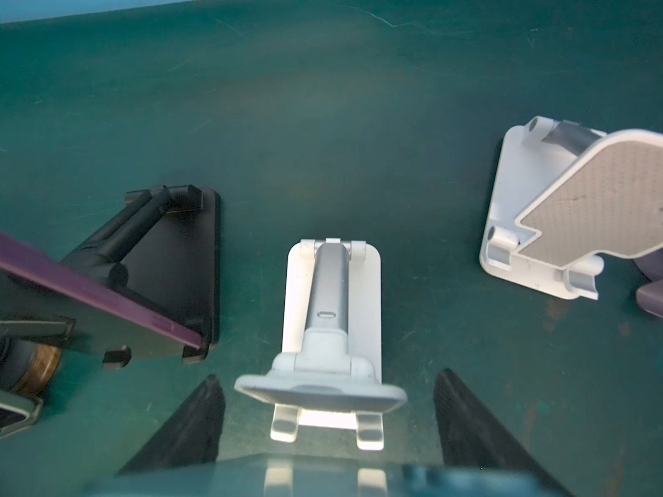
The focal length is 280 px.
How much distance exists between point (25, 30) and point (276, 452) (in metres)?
0.44

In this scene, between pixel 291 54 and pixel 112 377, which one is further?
pixel 291 54

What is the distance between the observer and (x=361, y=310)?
0.644 feet

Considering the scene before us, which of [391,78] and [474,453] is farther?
[391,78]

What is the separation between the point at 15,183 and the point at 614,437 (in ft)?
1.59

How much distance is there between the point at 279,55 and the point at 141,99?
0.435ft

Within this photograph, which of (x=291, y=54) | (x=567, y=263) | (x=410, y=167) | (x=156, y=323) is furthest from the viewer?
(x=291, y=54)

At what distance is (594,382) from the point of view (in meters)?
0.19

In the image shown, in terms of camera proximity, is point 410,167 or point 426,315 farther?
point 410,167

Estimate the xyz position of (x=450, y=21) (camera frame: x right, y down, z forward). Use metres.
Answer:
(0.105, -0.187, 0.246)

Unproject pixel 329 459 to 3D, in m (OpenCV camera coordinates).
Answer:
(-0.002, 0.127, 0.184)

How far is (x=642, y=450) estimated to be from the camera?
181mm

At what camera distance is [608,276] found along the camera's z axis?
20.0 centimetres

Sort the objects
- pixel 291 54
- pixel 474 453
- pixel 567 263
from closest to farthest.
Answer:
1. pixel 474 453
2. pixel 567 263
3. pixel 291 54

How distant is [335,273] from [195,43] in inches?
9.92

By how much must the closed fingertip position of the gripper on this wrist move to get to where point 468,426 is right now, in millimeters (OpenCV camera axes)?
(39, -4, -21)

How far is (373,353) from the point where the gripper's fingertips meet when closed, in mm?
99

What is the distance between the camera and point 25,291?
9.0cm

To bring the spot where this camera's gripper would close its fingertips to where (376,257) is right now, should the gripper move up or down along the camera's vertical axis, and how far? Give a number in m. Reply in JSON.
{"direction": "up", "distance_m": 0.042}

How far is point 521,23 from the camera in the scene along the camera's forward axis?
0.24 metres

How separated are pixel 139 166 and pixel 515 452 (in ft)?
0.94

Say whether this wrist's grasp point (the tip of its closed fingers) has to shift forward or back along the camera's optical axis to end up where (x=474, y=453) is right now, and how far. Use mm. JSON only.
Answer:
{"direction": "back", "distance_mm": 23}

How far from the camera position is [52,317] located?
11.1cm

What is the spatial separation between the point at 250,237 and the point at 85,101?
0.689 ft

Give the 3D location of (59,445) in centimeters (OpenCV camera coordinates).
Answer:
(-19.2, 13.0, 19.2)

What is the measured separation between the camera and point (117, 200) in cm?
22.5

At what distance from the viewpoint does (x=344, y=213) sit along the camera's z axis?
0.706 ft
